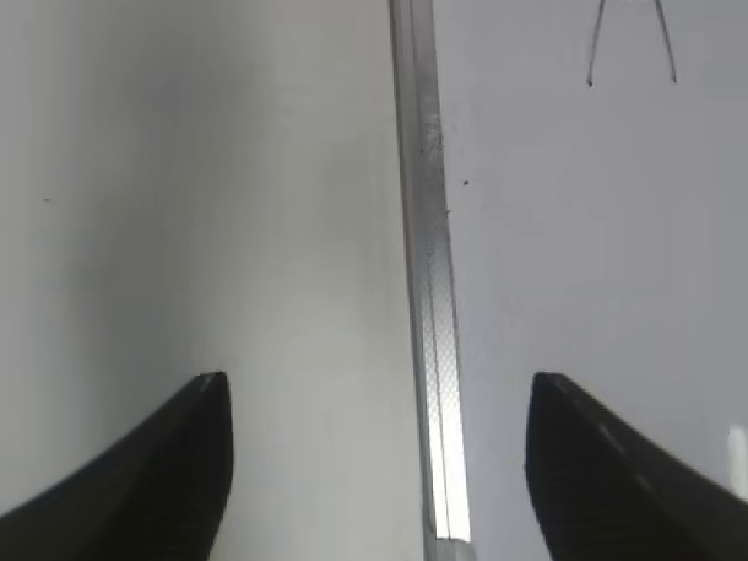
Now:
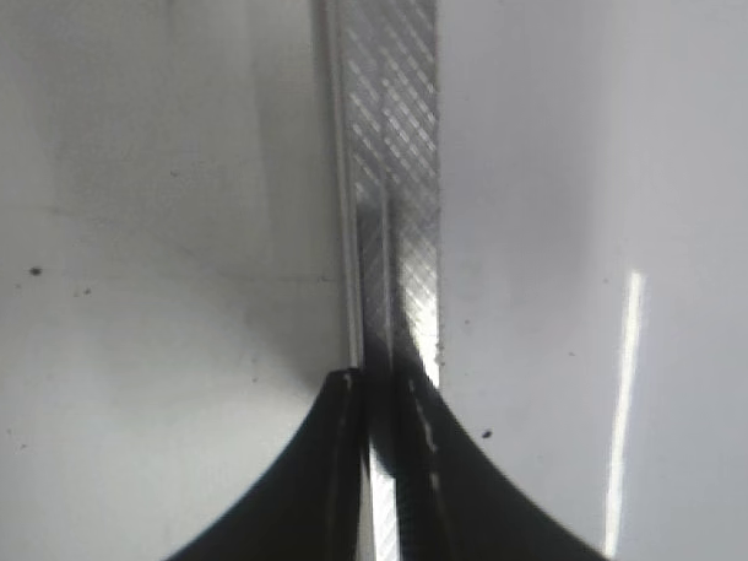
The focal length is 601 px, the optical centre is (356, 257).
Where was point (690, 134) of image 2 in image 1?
[538, 61]
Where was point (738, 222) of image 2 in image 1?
[568, 98]
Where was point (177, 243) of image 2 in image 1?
[334, 100]
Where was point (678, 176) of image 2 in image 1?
[536, 77]
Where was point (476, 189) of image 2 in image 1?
[448, 75]
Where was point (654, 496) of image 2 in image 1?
[554, 236]
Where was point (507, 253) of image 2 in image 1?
[463, 102]
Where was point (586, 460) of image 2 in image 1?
[514, 209]
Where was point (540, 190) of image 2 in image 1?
[475, 78]
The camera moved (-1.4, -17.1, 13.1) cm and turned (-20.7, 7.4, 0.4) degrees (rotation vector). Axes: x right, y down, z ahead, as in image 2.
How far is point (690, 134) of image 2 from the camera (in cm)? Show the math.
Match in image 1: (538, 61)
Lens distortion: small
With the camera's turn undone = (538, 61) rotated by (20.7, -7.4, -0.4) degrees = (482, -214)
Shift in y = -214 - 134 = -348 px
Pixels from centre = -214 - 257 = -471 px
Depth = (focal length * move down - pixels from centre * move ahead) / shift = (601 * (-17.1) - (-471) * 13.1) / (-348) = (-10277.1 - (-6170.1)) / (-348) = -4107 / (-348) = 11.8 cm
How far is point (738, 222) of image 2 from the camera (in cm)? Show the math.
Match in image 1: (568, 98)
Lens distortion: small
With the camera's turn undone = (568, 98) rotated by (20.7, -7.4, -0.4) degrees = (511, -161)
Shift in y = -161 - 222 = -383 px
Pixels from centre = -161 - 257 = -418 px
Depth = (focal length * move down - pixels from centre * move ahead) / shift = (601 * (-17.1) - (-418) * 13.1) / (-383) = (-10277.1 - (-5475.8)) / (-383) = -4801.3 / (-383) = 12.5 cm
